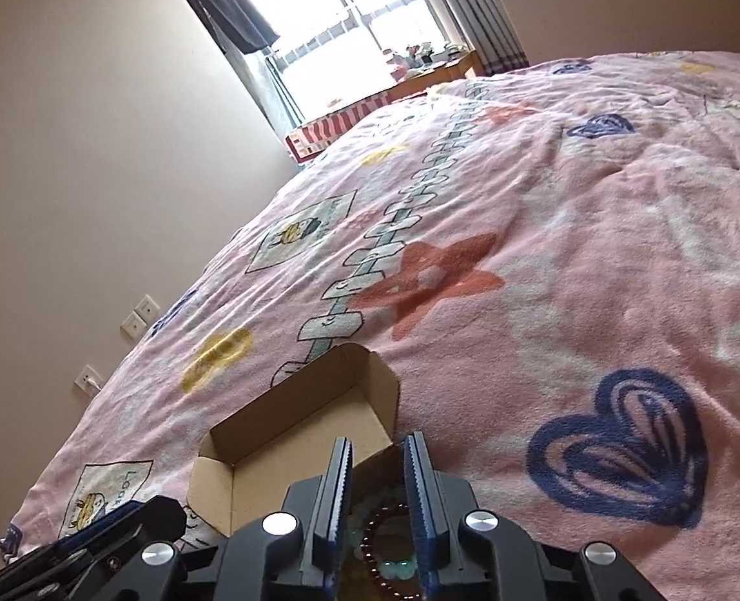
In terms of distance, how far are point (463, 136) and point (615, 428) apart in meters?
0.667

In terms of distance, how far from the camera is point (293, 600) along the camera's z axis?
0.197ft

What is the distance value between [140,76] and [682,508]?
2.135 metres

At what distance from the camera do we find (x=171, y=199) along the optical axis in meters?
1.583

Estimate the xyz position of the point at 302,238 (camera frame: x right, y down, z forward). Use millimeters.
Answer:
(-118, -112, 689)

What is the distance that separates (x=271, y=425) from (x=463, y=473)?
17.8cm

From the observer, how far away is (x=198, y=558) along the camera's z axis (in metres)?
0.066

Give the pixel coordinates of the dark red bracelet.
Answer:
(386, 559)

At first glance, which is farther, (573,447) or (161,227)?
(161,227)

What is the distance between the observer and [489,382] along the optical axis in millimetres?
281

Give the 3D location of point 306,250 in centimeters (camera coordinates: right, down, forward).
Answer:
(-10.1, -8.0, 62.6)

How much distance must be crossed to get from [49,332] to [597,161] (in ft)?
5.534

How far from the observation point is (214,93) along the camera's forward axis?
5.749 ft

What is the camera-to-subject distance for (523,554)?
0.204 ft

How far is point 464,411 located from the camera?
0.895ft

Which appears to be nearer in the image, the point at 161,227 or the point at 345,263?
the point at 345,263

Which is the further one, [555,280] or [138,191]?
[138,191]

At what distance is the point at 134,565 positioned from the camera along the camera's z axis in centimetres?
5.4
